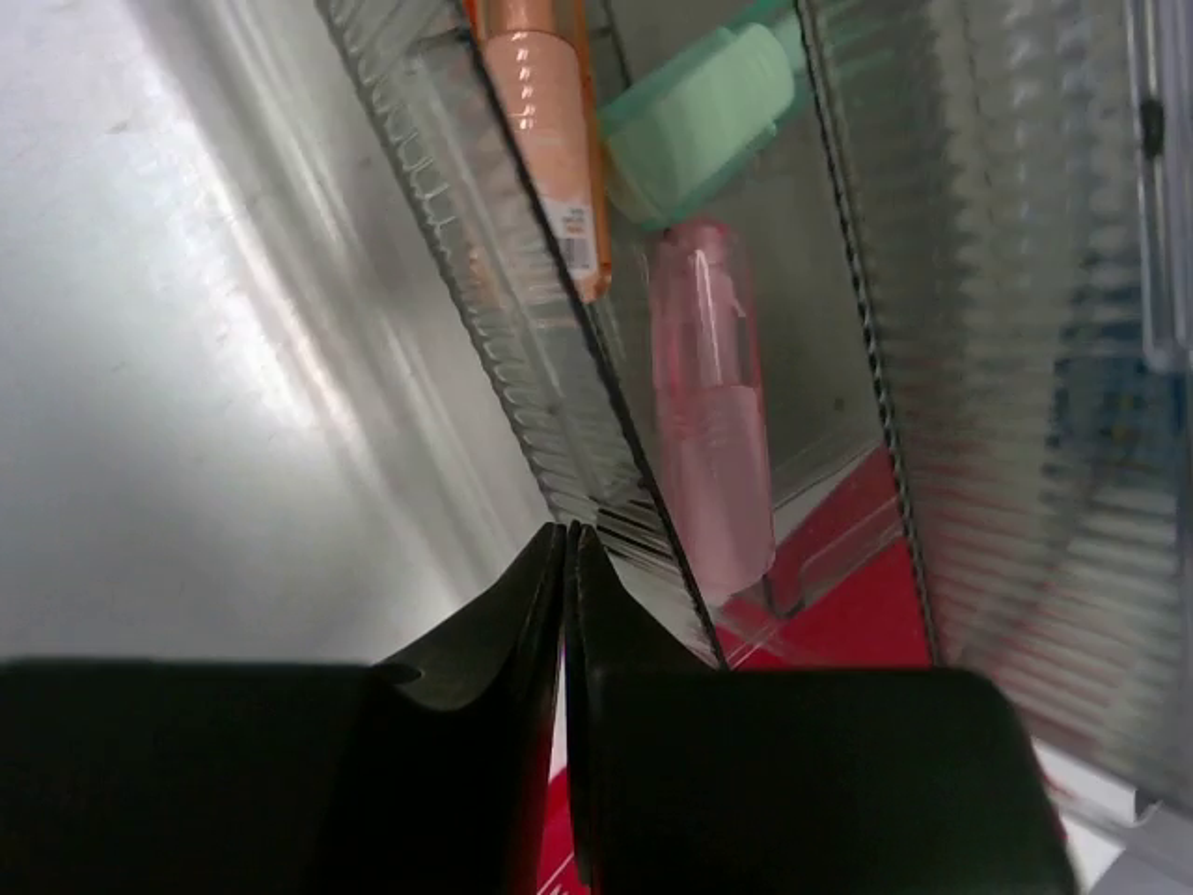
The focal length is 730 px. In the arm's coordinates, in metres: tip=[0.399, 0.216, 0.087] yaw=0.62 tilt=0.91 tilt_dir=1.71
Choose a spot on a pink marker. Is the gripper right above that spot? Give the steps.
Pink marker: pixel (714, 476)
Spot straight below the gripper: (449, 490)
Error right in the picture ≈ 0.037 m
Error up in the picture ≈ 0.012 m
Picture right, in the arm's axes = (cos(yaw), sin(yaw)) = (cos(0.62), sin(0.62)) = (0.814, 0.581)
Picture up, in the arm's axes = (-sin(yaw), cos(yaw)) = (-0.581, 0.814)
Move = error right · picture right + error up · picture up = 0.037 · (0.814, 0.581) + 0.012 · (-0.581, 0.814) = (0.023, 0.031) m
Goal = tip + move = (0.399, 0.216) + (0.023, 0.031) = (0.422, 0.247) m
Distance to move = √(0.023² + 0.031²) = 0.039 m
Lined up (within 0.02 m)? 0.039 ≥ 0.02, so no
